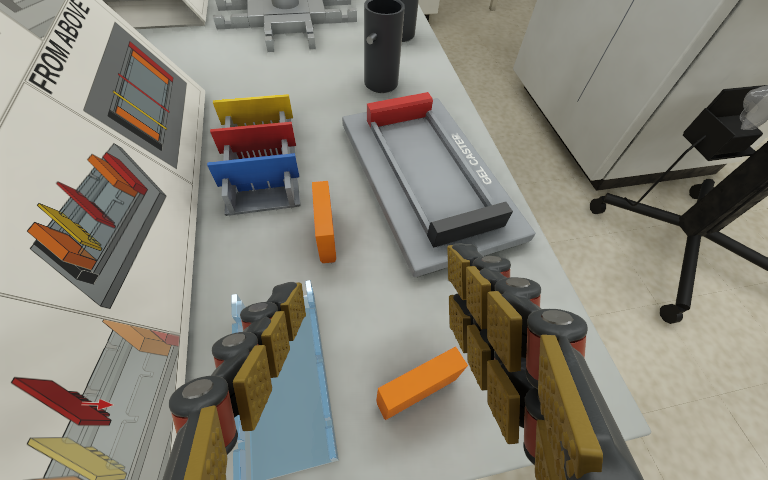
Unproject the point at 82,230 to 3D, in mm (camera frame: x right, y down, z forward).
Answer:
(-196, -6, 238)

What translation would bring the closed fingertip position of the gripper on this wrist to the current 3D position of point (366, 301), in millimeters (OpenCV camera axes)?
(-11, 20, 136)

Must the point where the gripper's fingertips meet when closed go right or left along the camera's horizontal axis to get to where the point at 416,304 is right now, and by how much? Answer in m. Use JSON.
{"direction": "right", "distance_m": 0.030}

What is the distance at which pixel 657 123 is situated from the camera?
1.26 metres

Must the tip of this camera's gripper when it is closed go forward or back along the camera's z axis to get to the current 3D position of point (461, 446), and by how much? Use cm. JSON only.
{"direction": "forward", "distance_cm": 8.0}

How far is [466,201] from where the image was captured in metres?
0.35

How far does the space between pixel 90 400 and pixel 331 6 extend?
0.61 metres

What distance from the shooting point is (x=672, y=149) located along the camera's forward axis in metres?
1.40

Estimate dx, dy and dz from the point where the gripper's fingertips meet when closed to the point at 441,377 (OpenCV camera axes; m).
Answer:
(0.039, 0.055, 0.064)

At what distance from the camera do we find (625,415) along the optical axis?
262 millimetres

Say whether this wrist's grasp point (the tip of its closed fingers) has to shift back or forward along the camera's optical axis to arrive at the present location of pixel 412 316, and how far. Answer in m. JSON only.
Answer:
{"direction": "forward", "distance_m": 0.131}

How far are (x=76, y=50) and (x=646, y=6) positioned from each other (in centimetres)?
145.8

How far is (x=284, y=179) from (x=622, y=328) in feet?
4.22

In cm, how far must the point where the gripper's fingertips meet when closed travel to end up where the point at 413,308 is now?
14.0

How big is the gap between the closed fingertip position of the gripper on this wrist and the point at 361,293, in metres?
0.14

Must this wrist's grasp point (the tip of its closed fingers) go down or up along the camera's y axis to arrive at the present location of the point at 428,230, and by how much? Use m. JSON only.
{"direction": "up", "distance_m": 0.039}

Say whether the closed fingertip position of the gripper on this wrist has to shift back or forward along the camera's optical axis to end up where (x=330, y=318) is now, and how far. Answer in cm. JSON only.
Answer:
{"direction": "forward", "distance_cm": 12.7}

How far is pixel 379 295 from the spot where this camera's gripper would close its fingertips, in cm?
14.1

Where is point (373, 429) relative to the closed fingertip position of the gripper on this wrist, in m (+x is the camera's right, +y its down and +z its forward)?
(-0.004, 0.098, 0.083)

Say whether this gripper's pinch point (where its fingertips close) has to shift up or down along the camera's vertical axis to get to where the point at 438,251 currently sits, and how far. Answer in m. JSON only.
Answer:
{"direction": "up", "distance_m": 0.021}
